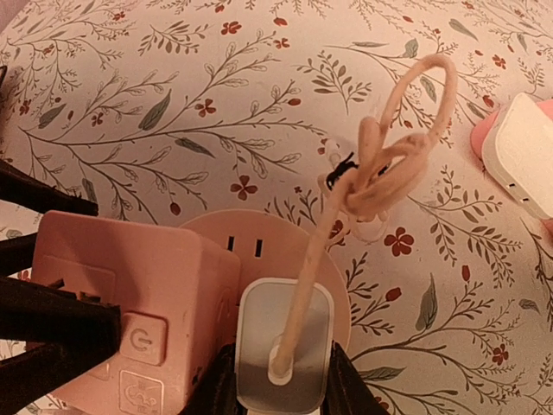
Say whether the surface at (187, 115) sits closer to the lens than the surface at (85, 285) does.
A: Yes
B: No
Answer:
B
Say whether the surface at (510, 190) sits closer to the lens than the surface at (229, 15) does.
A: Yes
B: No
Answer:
A
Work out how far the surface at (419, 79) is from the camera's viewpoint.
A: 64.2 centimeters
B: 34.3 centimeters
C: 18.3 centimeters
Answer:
C
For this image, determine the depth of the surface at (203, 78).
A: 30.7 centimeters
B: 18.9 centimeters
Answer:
B
